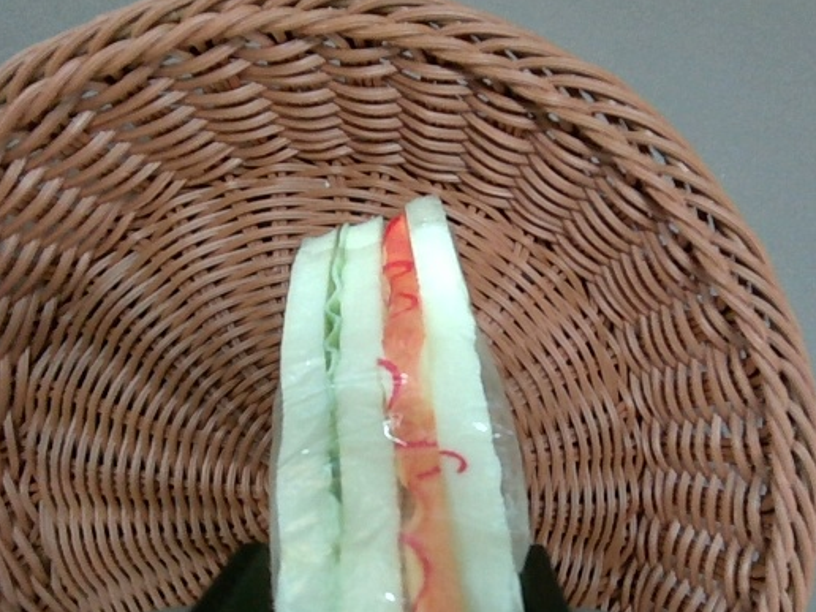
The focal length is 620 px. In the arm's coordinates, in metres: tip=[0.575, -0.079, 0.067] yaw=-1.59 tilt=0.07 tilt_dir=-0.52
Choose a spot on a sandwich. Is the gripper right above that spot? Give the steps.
Sandwich: at (396, 508)
Going straight down, the gripper lands at: (395, 569)
Gap right in the image ≈ 0.002 m
Gap up in the image ≈ 0.026 m
Image right, in the arm's axes = (cos(yaw), sin(yaw)) = (cos(-1.59), sin(-1.59)) = (-0.019, -1.000)
Image up, in the arm's axes = (-sin(yaw), cos(yaw)) = (1.000, -0.019)
Move = gap right · image right + gap up · image up = 0.002 · (-0.019, -1.000) + 0.026 · (1.000, -0.019) = (0.026, -0.002) m
New position = tip + move = (0.575, -0.079) + (0.026, -0.002) = (0.601, -0.081) m
Distance to move = √(0.026² + (-0.002)²) = 0.026 m
Lined up (within 0.02 m)? 0.026 ≥ 0.02, so no
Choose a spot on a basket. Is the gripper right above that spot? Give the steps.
Basket: at (658, 348)
Going straight down, the gripper lands at: (395, 569)
Gap right in the image ≈ 0.084 m
Gap up in the image ≈ 0.056 m
Image right, in the arm's axes = (cos(yaw), sin(yaw)) = (cos(-1.59), sin(-1.59)) = (-0.019, -1.000)
Image up, in the arm's axes = (-sin(yaw), cos(yaw)) = (1.000, -0.019)
Move = gap right · image right + gap up · image up = 0.084 · (-0.019, -1.000) + 0.056 · (1.000, -0.019) = (0.054, -0.085) m
New position = tip + move = (0.575, -0.079) + (0.054, -0.085) = (0.629, -0.164) m
Distance to move = √(0.054² + (-0.085)²) = 0.101 m
Lined up (within 0.02 m)? 0.101 ≥ 0.02, so no
